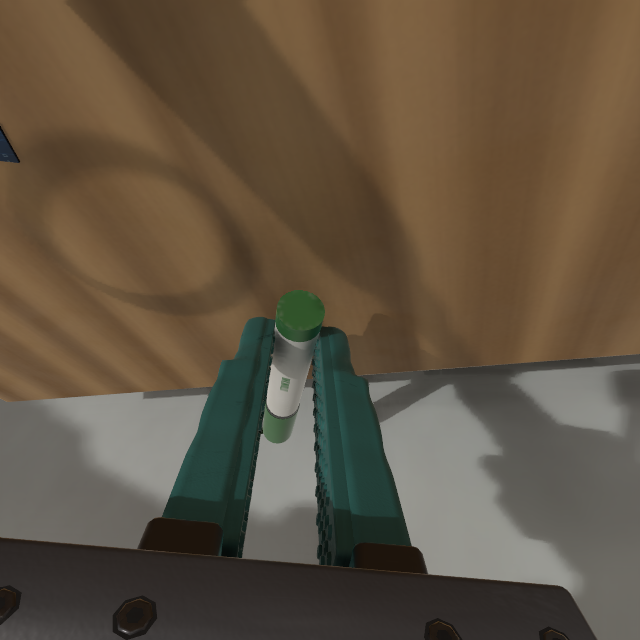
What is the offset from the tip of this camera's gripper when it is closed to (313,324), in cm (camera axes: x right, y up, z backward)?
(0.8, 0.7, 2.1)

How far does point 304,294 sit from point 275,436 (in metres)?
0.119

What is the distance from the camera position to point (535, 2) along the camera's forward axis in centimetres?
10.1

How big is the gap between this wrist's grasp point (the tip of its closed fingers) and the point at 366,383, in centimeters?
4.8

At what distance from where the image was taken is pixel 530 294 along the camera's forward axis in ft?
0.618

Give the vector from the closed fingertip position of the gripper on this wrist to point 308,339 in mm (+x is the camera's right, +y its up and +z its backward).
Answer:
(6, 1, 16)

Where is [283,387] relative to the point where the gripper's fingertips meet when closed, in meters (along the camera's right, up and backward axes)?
(-0.006, -0.021, -0.018)

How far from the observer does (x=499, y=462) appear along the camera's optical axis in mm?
314

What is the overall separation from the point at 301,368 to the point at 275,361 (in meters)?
0.011

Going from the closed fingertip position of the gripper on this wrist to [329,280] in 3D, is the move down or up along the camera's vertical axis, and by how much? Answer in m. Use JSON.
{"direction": "up", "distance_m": 0.026}

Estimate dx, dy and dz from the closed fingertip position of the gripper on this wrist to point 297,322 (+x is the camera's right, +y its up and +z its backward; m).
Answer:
(0.002, 0.008, 0.022)

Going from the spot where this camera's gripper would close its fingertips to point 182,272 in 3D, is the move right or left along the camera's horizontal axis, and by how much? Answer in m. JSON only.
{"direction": "left", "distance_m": 0.052}

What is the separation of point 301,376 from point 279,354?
0.065 ft

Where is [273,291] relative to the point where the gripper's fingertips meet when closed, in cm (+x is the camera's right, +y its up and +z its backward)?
(-1.2, 2.2, -3.0)

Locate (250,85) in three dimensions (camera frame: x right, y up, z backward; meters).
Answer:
(-0.020, 0.067, -0.121)

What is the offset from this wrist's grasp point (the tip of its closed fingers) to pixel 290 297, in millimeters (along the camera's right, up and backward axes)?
(-1, 17, 16)

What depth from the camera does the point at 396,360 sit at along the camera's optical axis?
0.242m

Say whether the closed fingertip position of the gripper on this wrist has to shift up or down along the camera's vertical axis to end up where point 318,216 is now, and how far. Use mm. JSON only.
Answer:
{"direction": "up", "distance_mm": 47}

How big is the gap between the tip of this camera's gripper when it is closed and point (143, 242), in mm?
76

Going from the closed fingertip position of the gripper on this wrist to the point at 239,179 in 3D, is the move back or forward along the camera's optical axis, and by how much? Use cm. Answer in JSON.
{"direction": "back", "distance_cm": 2.0}
